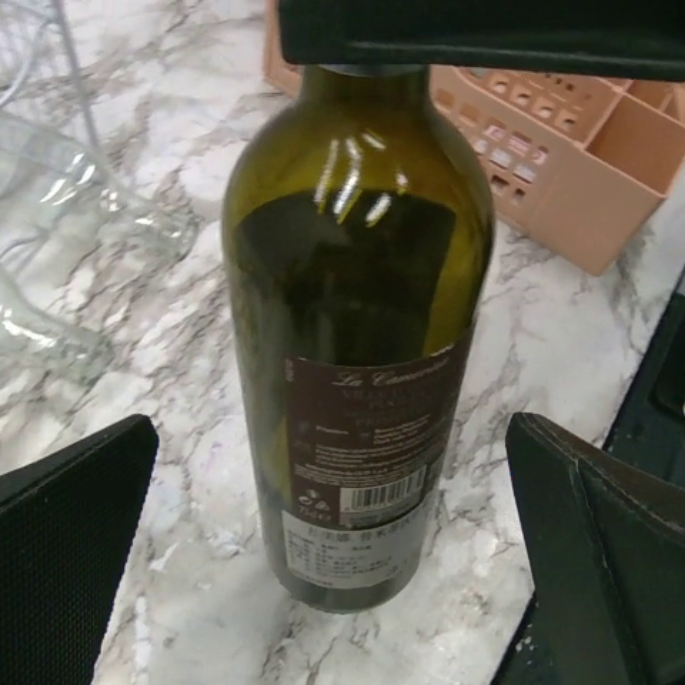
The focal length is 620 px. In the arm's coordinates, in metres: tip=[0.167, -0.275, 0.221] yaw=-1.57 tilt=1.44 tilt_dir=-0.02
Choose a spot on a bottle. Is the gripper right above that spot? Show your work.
Bottle: at (356, 199)
Going straight down, the gripper lands at: (302, 516)
Gap right in the image ~ 0.000 m
Gap up in the image ~ 0.036 m
Image right, in the arm's axes = (cos(yaw), sin(yaw)) = (cos(-1.57), sin(-1.57)) = (0.001, -1.000)
Image up, in the arm's axes = (-sin(yaw), cos(yaw)) = (1.000, 0.001)
Move = gap right * image right + gap up * image up = 0.000 * (0.001, -1.000) + 0.036 * (1.000, 0.001) = (0.036, 0.000) m
Goal = tip + move = (0.167, -0.275) + (0.036, 0.000) = (0.203, -0.275) m
Distance to move = sqrt(0.036**2 + 0.000**2) = 0.036 m
Lined up (within 0.02 m)? 0.036 >= 0.02, so no
